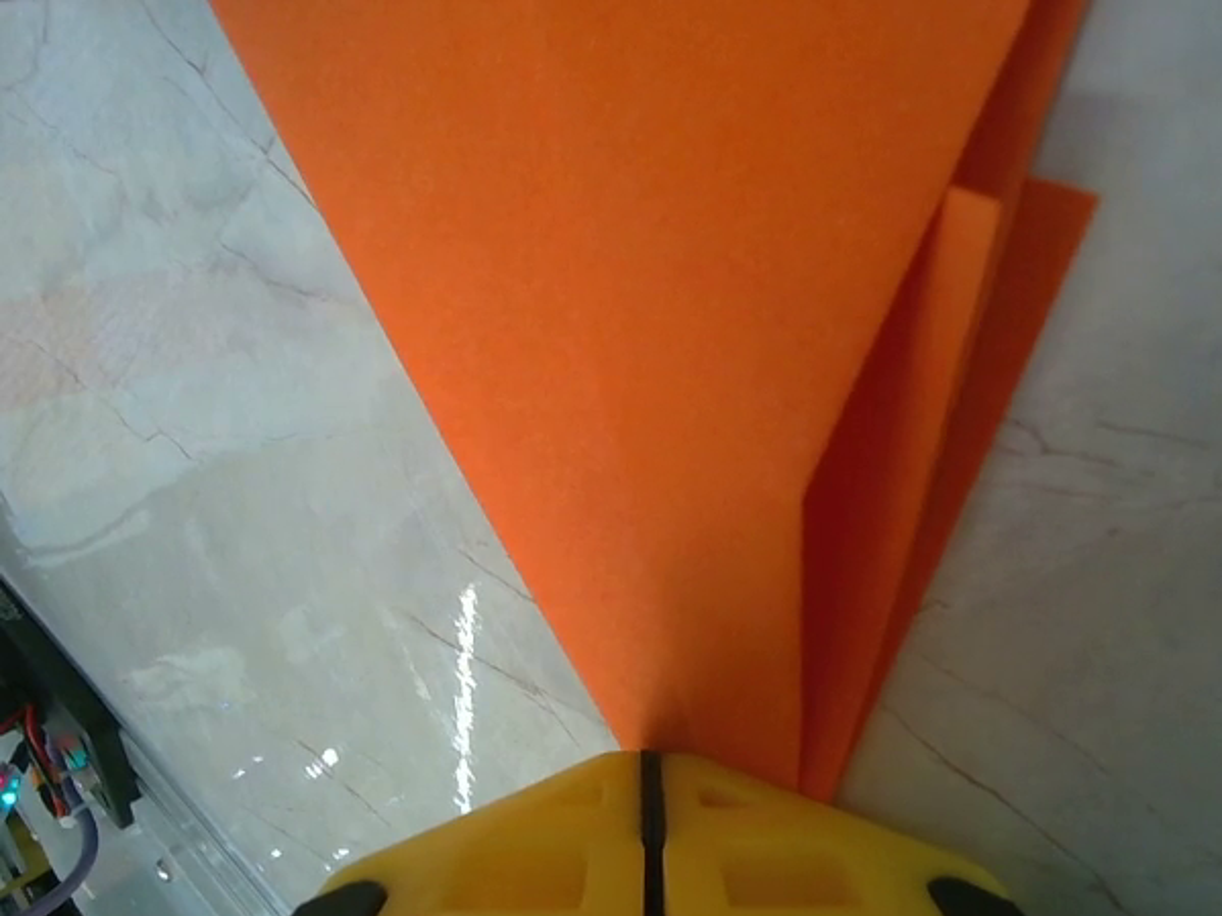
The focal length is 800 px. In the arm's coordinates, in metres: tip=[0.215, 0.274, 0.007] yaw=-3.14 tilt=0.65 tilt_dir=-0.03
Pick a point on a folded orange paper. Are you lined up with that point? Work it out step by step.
Folded orange paper: at (674, 307)
Where the gripper would land, going straight down: (661, 789)
Error right in the image ≈ 0.004 m
Error up in the image ≈ 0.057 m
Image right, in the arm's axes = (cos(yaw), sin(yaw)) = (cos(-3.14), sin(-3.14)) = (-1.000, -0.002)
Image up, in the arm's axes = (-sin(yaw), cos(yaw)) = (0.002, -1.000)
Move = error right × image right + error up × image up = 0.004 × (-1.000, -0.002) + 0.057 × (0.002, -1.000) = (-0.004, -0.057) m
Target = tip + move = (0.215, 0.274) + (-0.004, -0.057) = (0.211, 0.217) m
Distance to move = √((-0.004)² + (-0.057)²) = 0.057 m
Lined up (within 0.02 m)? 0.057 ≥ 0.02, so no
